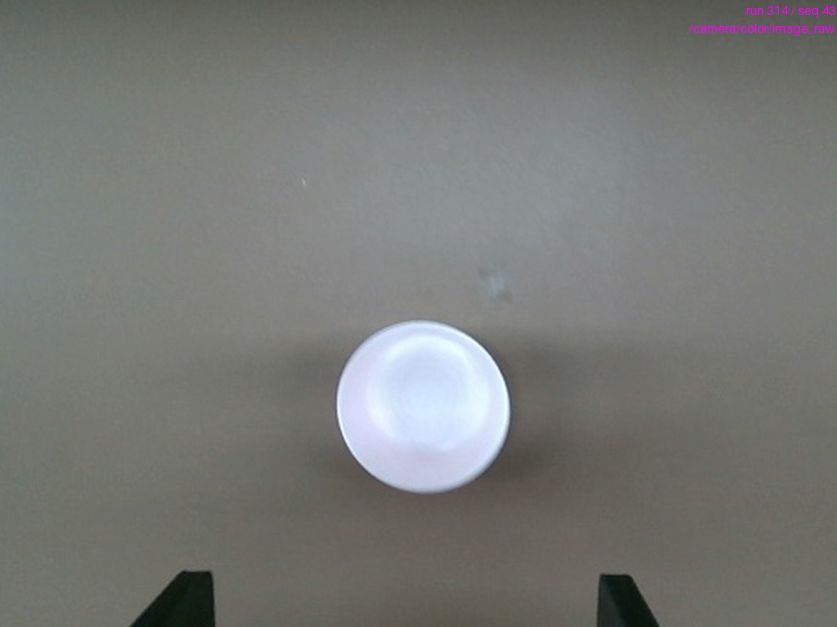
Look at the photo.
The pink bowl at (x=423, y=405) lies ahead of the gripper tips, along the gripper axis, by 33.1 cm.
